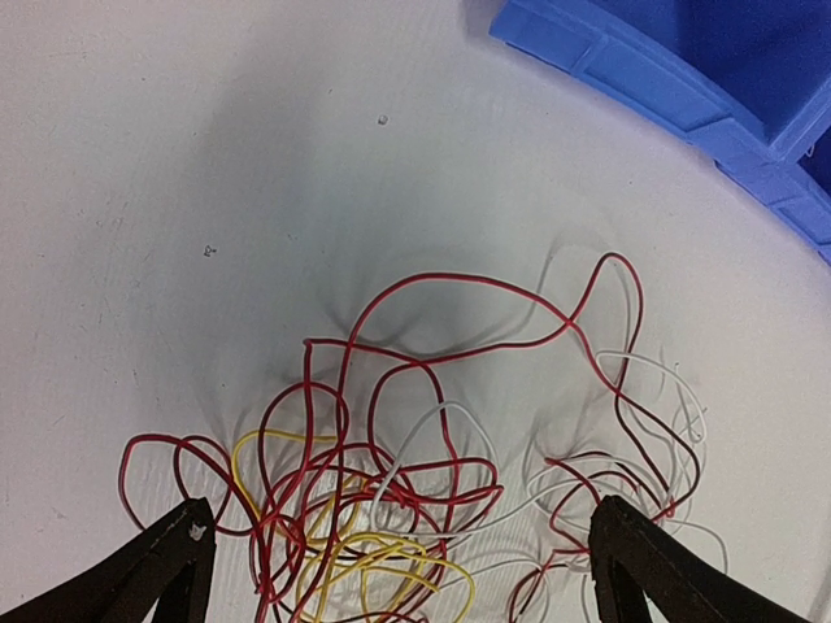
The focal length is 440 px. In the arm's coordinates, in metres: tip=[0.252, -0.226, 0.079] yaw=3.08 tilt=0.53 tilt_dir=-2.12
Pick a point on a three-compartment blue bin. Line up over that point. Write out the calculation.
Three-compartment blue bin: at (731, 74)
Going straight down, the gripper lands at: (351, 441)
Offset right in the picture ≈ 0.200 m
Offset up in the picture ≈ 0.184 m
Picture right, in the arm's axes = (cos(yaw), sin(yaw)) = (cos(3.08), sin(3.08)) = (-0.998, 0.062)
Picture up, in the arm's axes = (-sin(yaw), cos(yaw)) = (-0.062, -0.998)
Move = offset right × picture right + offset up × picture up = 0.200 × (-0.998, 0.062) + 0.184 × (-0.062, -0.998) = (-0.211, -0.171) m
Goal = tip + move = (0.252, -0.226) + (-0.211, -0.171) = (0.041, -0.397) m
Length of the move = √((-0.211)² + (-0.171)²) = 0.272 m
Lined up to begin with (within 0.02 m)? 0.272 ≥ 0.02, so no
